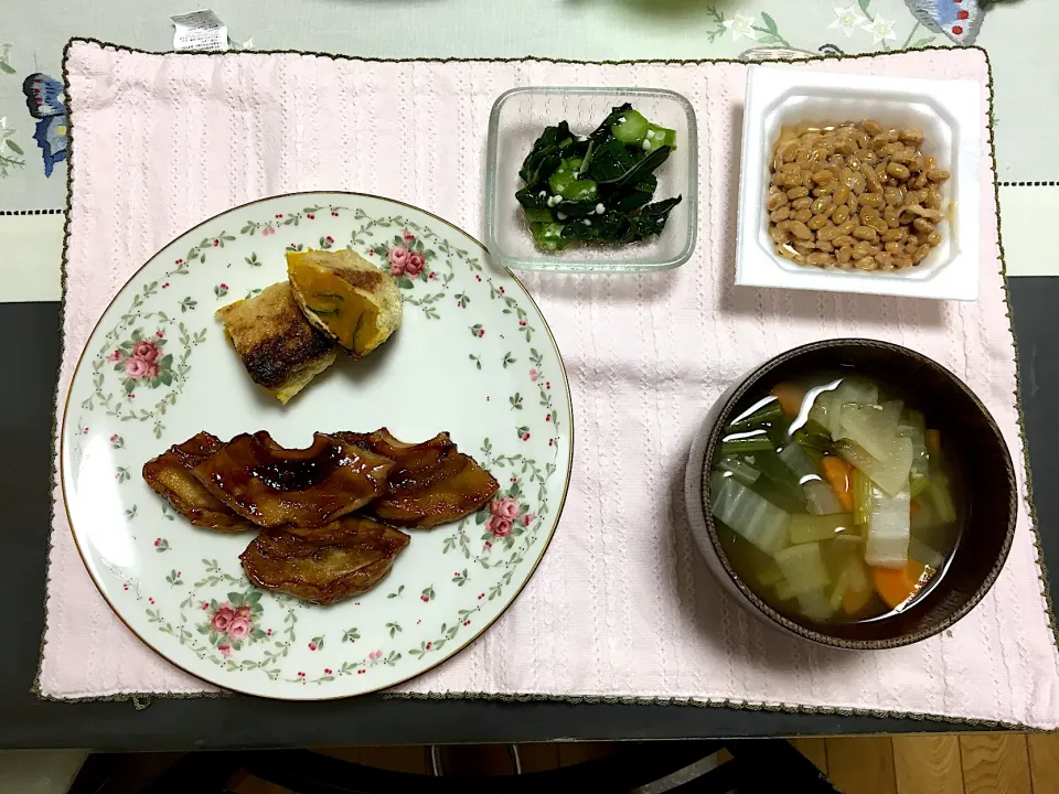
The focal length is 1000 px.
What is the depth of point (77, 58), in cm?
43.5
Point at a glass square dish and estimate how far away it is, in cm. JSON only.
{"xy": [585, 118], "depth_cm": 43.7}
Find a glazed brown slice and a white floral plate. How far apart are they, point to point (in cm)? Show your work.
Glazed brown slice: pixel (293, 479), depth ≈ 39.9 cm
White floral plate: pixel (396, 387), depth ≈ 41.8 cm
Gap across the image ≈ 5.3 cm
Depth gap = 41.8 − 39.9 = 1.9 cm
Total distance = √(gap across the image² + depth gap²) = √(5.3² + 1.9²) = 5.6 cm
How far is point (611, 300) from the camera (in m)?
0.428
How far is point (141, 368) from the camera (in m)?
0.411
